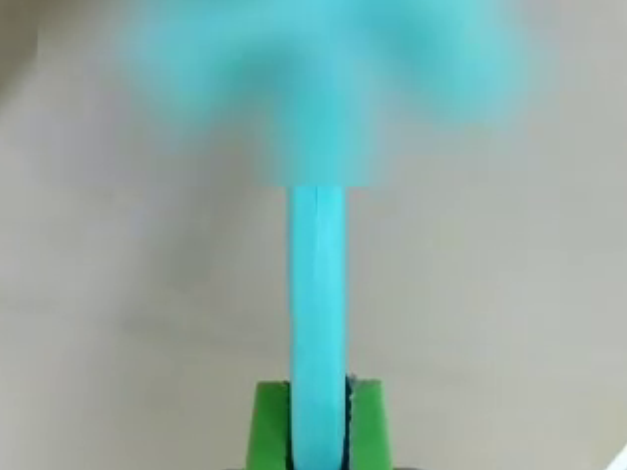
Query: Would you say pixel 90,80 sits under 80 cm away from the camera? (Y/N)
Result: Y
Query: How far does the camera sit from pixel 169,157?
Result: 34.4 cm
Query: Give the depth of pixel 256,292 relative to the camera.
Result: 35.7 cm
